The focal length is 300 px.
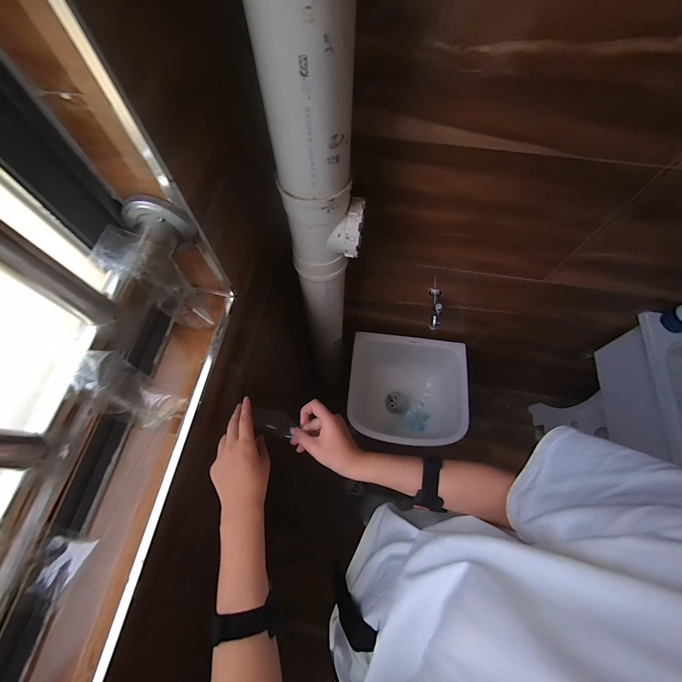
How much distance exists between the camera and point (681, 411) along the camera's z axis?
2.426 ft

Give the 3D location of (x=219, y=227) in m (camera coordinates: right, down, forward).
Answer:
(-0.176, -0.165, 0.434)

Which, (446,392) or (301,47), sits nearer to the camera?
(301,47)

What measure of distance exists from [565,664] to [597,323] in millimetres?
1030

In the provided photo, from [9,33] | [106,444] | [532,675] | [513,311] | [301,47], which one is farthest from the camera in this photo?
[513,311]

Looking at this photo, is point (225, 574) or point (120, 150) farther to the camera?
point (225, 574)

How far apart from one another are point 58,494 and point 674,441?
45.19 inches

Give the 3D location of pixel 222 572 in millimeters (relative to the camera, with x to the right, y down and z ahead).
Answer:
(-139, 271, 351)

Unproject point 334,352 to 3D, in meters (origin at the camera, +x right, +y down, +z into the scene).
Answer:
(-0.023, 0.039, 1.008)

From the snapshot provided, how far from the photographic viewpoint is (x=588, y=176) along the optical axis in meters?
0.50

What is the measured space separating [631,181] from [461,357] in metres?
0.64

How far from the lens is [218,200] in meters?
0.42

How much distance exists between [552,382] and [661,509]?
51.25 inches

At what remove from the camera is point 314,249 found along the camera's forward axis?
55.3cm

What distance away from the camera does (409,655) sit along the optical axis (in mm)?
283

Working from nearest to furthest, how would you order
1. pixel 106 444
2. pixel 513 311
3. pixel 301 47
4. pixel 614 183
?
pixel 301 47, pixel 106 444, pixel 614 183, pixel 513 311

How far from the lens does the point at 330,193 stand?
0.44 metres

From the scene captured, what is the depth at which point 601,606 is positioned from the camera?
0.624 feet

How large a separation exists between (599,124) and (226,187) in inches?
23.10

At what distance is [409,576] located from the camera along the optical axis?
0.32m

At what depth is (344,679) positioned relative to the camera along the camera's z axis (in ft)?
1.26

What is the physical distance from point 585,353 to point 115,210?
1.37 m

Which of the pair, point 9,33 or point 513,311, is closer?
point 9,33
